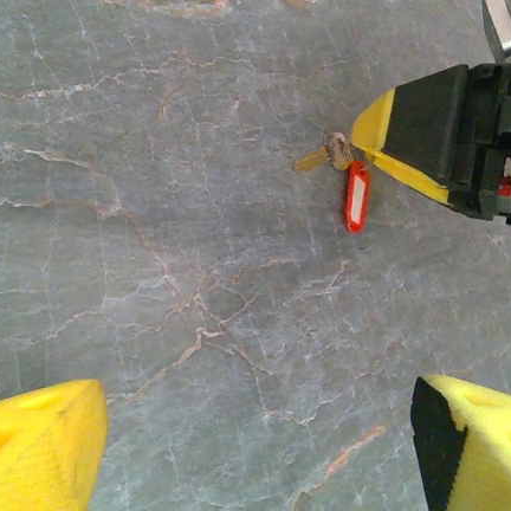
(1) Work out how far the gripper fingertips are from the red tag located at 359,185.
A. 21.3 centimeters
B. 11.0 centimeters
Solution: A. 21.3 centimeters
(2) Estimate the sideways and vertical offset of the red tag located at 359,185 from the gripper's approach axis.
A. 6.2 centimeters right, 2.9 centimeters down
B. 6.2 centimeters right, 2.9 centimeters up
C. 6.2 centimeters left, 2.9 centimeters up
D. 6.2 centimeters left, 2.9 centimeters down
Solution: A. 6.2 centimeters right, 2.9 centimeters down
